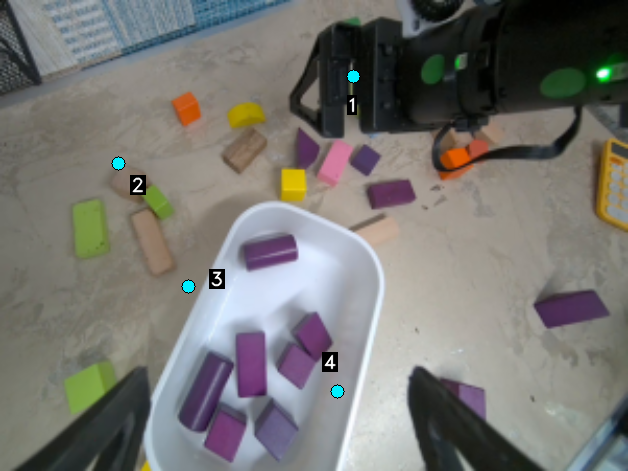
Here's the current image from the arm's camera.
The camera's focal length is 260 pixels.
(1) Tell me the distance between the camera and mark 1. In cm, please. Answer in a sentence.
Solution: The z-distance from the camera to mark 1 is 19.5 centimeters.
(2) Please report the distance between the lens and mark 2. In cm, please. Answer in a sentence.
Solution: The range from the camera to mark 2 is 30.9 centimeters.
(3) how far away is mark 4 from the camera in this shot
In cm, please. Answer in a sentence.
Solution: The camera sees mark 4 at a depth of 27.4 centimeters.
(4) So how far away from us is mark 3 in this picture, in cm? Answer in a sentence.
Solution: Judging by eye, mark 3 is 28.6 centimeters from the camera.
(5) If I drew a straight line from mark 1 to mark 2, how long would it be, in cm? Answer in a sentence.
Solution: Mark 2 lies at a distance from mark 1 of about 30.3 centimeters.
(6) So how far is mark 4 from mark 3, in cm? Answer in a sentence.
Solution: A string stretched from mark 4 to mark 3 would measure 19.0 centimeters.
